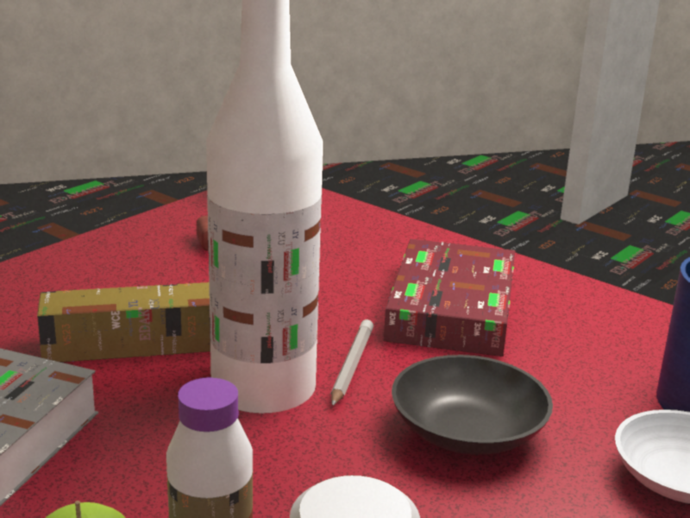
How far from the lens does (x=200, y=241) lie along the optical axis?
3.121ft

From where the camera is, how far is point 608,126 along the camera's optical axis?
2.92 meters

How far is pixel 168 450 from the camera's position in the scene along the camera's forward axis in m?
0.52

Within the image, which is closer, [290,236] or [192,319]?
[290,236]

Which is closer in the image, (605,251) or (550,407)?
(550,407)

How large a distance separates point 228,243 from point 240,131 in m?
0.08

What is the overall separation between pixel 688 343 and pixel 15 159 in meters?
2.70

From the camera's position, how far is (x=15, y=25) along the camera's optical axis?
9.565 feet

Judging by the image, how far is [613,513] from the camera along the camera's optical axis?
0.62 metres

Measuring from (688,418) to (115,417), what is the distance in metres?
0.39

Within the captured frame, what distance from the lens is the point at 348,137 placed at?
335.6 cm

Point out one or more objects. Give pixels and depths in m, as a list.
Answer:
- pencil (351, 361): 0.761 m
- bottle (210, 455): 0.508 m

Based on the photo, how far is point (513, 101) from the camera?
11.401 ft

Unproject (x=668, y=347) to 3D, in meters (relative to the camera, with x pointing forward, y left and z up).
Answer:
(0.724, -0.230, -0.063)

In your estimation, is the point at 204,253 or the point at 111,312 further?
the point at 204,253

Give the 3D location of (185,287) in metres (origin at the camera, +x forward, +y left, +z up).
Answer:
(0.790, 0.124, -0.022)

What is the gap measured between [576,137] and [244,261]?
2.36m

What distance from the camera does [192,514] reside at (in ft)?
1.70
